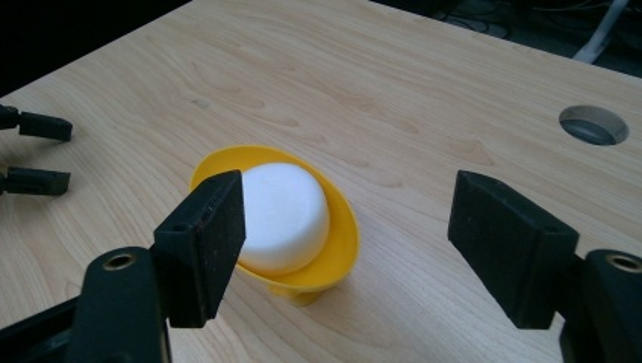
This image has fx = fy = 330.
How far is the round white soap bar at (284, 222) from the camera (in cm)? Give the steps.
True size ≈ 6.5 cm
Edges: (283, 273), (287, 164)
Size in the image = √((287 - 283)² + (273 - 164)²) = 109 px
Distance = focal length × true size / size in the image = 330 × 6.5 / 109 = 19.7 cm
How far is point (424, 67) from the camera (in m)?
0.35
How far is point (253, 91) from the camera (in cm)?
35.7
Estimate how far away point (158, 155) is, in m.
0.31
